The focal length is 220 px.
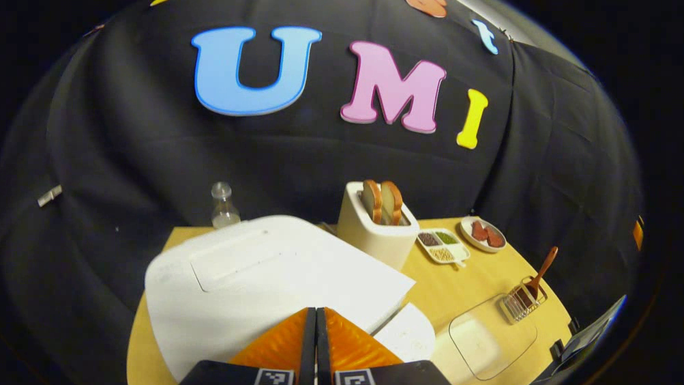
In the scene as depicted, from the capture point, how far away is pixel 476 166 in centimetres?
80.1

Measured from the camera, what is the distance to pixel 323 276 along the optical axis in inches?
7.54

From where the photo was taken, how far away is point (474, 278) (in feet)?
1.53

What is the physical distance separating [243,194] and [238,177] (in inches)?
2.26

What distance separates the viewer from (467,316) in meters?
0.34

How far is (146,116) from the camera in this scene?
1.161ft

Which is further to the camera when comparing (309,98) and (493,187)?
(493,187)

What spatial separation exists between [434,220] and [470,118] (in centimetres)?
46.9

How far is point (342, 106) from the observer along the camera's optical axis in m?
0.55

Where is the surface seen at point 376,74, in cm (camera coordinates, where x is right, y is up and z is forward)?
(10.5, 37.5, 52.0)

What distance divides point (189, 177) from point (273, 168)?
0.23 metres

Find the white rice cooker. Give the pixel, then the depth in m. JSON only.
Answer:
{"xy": [257, 287], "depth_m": 0.167}

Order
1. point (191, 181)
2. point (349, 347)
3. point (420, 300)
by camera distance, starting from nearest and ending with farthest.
1. point (349, 347)
2. point (420, 300)
3. point (191, 181)

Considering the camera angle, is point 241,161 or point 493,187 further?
point 493,187

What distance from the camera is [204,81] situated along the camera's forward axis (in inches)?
15.37

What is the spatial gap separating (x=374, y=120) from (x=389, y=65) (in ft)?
0.66

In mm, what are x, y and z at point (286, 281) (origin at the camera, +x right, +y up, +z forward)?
(-50, -92, 180)

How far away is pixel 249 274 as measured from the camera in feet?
0.60
